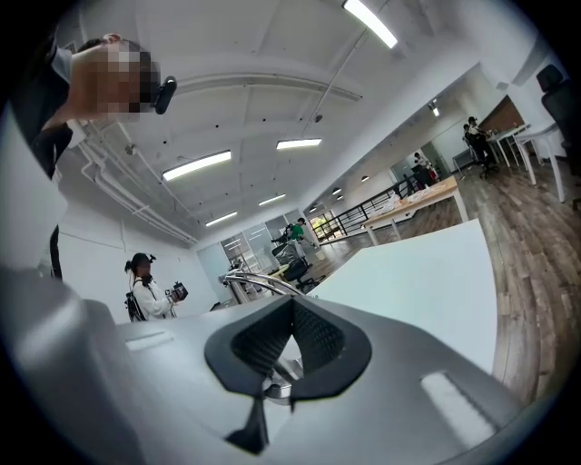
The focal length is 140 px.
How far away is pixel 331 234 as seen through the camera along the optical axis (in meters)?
5.516

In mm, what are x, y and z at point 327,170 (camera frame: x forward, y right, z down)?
(4793, 1249, -2203)

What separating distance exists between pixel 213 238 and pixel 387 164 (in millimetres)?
7596

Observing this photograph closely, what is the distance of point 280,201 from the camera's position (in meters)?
5.883

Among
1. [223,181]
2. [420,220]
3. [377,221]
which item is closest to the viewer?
[377,221]

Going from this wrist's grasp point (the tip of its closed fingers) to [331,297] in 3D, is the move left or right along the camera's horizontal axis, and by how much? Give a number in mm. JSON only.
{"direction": "right", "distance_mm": 153}

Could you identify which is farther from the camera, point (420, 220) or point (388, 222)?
point (388, 222)

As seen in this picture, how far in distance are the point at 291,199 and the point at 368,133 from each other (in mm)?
3836

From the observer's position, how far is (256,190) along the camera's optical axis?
19.439 ft

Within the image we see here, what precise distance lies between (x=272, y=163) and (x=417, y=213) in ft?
15.947

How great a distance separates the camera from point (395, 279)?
1.210 feet

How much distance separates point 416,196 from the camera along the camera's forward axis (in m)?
1.298

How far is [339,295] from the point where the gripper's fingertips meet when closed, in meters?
0.450

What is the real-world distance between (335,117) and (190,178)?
439.1 centimetres

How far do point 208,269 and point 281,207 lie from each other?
4079mm

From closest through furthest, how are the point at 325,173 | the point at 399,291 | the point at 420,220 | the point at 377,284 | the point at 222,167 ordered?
the point at 399,291, the point at 377,284, the point at 420,220, the point at 222,167, the point at 325,173

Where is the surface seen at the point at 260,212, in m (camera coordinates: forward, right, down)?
(5.635, -1.431, -0.681)

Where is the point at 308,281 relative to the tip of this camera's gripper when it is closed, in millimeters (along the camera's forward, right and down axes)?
(2566, 299, 1013)

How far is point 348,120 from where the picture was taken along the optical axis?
3182 millimetres

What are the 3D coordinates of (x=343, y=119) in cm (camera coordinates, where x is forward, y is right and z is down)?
(327.2, 147.7, -326.3)

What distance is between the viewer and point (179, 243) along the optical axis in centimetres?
420.2

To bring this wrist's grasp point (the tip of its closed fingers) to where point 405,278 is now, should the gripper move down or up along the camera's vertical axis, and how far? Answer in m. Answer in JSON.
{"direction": "down", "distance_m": 0.100}

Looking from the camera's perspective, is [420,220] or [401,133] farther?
[401,133]

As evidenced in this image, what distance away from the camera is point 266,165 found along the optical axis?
4475 millimetres

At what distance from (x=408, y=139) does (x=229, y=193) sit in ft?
23.270

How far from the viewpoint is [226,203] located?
5.580 meters

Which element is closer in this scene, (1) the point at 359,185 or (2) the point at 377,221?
(2) the point at 377,221
